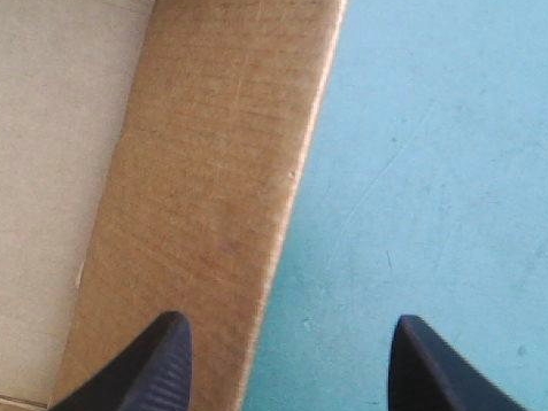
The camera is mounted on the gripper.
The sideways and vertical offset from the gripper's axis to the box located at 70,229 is 9.1cm to the left and 2.0cm down.
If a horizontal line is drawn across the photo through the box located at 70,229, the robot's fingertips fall below it.
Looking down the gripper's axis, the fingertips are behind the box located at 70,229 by 11.6cm.
